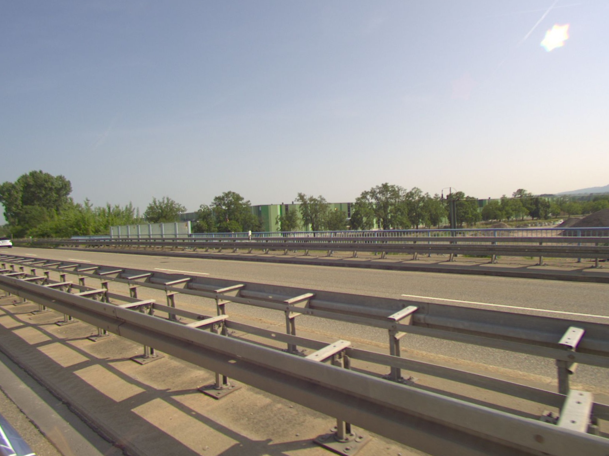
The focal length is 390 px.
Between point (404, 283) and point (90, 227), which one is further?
point (90, 227)

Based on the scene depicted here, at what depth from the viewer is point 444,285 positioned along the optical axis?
33.2ft

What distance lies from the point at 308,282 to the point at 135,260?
48.1ft

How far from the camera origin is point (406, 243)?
14.2m

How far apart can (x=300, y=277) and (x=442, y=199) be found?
22.2 meters

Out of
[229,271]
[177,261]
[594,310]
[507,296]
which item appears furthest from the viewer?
[177,261]

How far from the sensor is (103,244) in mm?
33637

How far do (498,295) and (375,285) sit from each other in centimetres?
307

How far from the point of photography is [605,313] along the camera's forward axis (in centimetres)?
665

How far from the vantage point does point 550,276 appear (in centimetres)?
1050

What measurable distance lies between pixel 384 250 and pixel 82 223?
46311 mm

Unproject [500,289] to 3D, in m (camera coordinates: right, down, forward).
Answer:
(4.67, 1.42, 9.35)

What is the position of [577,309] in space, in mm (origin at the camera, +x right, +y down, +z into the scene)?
(4834, 1413, 6946)

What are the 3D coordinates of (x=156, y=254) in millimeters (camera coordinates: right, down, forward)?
(-9598, 1665, 25512)

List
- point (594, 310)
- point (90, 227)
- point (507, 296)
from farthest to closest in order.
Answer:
point (90, 227)
point (507, 296)
point (594, 310)

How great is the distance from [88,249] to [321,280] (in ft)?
104

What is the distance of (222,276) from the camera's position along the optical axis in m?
13.5

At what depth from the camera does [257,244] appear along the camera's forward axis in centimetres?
1954

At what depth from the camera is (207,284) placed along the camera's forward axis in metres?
11.7

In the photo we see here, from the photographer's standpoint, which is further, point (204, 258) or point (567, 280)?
point (204, 258)

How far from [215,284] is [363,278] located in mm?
4483

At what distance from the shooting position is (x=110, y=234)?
39.5 m

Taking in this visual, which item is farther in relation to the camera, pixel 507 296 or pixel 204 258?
pixel 204 258
